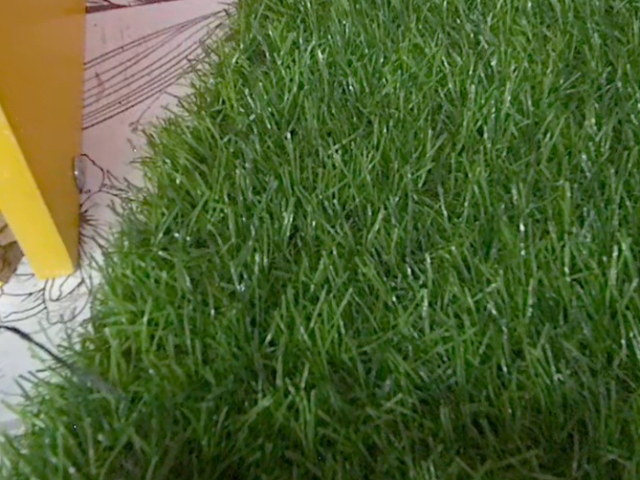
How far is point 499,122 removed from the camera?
0.205 meters

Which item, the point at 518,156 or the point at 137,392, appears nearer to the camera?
the point at 137,392

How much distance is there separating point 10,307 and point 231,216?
3.12 inches

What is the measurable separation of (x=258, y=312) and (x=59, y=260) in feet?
0.248

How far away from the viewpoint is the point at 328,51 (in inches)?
8.45

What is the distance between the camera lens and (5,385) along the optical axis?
0.604ft

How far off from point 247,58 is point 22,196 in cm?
8.2

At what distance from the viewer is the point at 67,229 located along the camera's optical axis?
19.7cm

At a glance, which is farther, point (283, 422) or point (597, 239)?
point (597, 239)

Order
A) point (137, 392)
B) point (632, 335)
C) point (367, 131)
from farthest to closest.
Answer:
point (367, 131) → point (632, 335) → point (137, 392)

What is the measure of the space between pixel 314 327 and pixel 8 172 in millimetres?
88

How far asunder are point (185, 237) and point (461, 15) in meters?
0.134

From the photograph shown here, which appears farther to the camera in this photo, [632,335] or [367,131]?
[367,131]

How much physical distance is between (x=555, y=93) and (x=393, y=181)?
6.9 centimetres

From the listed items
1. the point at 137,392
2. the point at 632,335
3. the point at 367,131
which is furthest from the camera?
the point at 367,131

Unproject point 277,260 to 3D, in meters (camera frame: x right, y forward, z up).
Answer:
(-0.011, 0.168, -0.004)

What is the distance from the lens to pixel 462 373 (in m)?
0.160

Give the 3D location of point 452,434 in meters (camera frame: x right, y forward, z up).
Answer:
(0.030, 0.153, -0.041)

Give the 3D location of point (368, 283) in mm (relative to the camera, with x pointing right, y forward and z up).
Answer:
(12, 169, -10)

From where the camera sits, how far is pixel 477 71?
0.218m

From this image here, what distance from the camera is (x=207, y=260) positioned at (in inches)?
6.56

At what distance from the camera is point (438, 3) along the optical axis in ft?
0.779

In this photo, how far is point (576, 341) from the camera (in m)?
0.168
